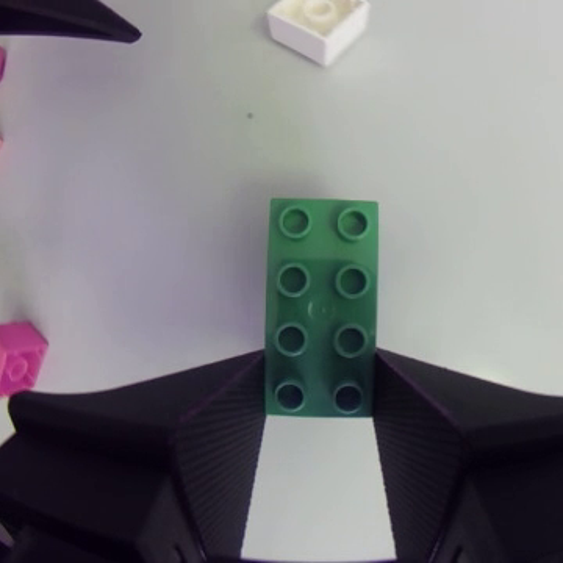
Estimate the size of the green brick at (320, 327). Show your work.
True size ≈ 6.1 cm
Edges: (318, 416), (324, 201)
Size in the image = √((324 - 318)² + (416 - 201)²) = 215 px
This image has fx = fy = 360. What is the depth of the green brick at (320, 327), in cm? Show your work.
Depth = focal length · true size / size in the image = 360 · 6.1 / 215 = 10.2 cm
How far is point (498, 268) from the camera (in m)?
0.137
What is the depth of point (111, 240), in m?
0.137
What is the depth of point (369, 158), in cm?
14.0
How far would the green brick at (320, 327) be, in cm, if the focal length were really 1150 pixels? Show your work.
Depth = focal length · true size / size in the image = 1150 · 6.1 / 215 = 32.6 cm
